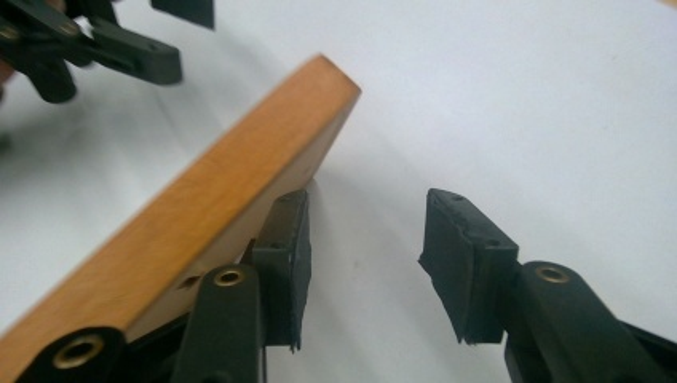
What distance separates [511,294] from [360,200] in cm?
14.4

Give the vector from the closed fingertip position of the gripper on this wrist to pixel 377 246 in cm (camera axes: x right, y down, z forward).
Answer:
(1.4, 2.2, 8.4)

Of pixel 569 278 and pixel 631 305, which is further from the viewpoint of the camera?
pixel 631 305

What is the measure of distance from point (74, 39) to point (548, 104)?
0.269 meters

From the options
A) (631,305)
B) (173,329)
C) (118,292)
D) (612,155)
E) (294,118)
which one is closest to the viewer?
(173,329)

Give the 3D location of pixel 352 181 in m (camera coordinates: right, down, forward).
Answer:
(0.009, -0.007, 0.218)

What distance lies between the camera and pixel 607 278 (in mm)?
173

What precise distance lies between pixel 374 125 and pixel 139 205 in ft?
0.549

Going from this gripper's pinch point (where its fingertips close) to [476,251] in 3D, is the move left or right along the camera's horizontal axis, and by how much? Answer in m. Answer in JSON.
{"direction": "right", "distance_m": 0.020}

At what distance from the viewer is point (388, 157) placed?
0.730 feet

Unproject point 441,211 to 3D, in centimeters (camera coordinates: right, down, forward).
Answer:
(2.7, 0.5, 9.0)

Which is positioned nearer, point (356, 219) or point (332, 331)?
point (332, 331)

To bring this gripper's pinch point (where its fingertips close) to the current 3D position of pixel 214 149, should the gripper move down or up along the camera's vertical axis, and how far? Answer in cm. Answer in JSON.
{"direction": "up", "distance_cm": 2.1}

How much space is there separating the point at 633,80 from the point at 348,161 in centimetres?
19.3

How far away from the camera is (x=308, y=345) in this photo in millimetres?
178

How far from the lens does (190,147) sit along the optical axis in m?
0.249

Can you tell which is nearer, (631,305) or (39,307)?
(39,307)

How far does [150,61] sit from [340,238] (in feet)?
0.438

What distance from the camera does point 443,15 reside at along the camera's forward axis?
27.7 centimetres

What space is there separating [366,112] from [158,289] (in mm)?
186

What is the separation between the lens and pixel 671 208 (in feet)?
0.604

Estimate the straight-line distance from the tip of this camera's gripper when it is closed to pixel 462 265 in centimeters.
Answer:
4.0

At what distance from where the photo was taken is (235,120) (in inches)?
10.04

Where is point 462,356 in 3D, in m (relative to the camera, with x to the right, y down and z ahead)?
(0.060, 0.079, 0.166)

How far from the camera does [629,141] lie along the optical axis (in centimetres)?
20.5

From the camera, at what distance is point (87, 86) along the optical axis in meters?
0.295

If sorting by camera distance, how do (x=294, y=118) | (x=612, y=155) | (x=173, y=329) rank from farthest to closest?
(x=612, y=155) > (x=294, y=118) > (x=173, y=329)
